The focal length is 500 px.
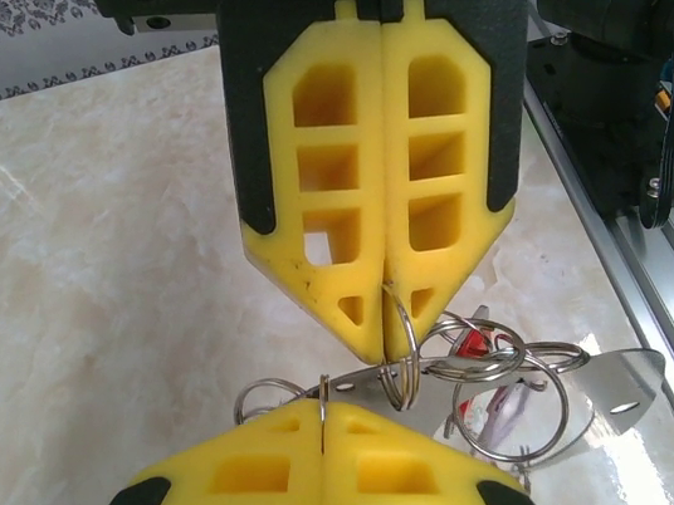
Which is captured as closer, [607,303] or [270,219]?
[270,219]

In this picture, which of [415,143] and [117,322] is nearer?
[415,143]

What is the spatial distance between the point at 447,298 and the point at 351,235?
0.022 m

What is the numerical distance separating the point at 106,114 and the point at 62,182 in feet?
0.328

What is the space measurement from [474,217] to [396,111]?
24mm

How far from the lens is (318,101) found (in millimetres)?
87

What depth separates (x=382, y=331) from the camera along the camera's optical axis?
0.314ft

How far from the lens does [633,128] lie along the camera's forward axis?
14.05 inches

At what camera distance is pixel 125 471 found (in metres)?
0.301

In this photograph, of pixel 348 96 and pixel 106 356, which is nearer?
pixel 348 96

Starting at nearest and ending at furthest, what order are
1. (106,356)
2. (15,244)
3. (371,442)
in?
(371,442) → (106,356) → (15,244)

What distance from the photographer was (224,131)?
475 mm

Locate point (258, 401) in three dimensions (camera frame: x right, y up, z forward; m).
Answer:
(-0.050, -0.094, 0.312)

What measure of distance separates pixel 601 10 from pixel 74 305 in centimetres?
41.7

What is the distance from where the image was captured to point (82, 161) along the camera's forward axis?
19.39 inches

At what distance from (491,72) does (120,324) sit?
0.349 metres

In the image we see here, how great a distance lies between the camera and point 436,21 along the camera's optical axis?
81 mm

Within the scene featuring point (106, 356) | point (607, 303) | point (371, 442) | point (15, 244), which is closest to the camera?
point (371, 442)

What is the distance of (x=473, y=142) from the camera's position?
87mm

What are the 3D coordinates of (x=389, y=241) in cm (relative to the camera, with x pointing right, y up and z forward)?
(0.9, 0.2, 8.9)

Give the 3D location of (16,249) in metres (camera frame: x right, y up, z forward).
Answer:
(-0.291, 0.003, 0.436)

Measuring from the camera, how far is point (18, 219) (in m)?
0.461

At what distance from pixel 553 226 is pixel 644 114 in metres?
0.109
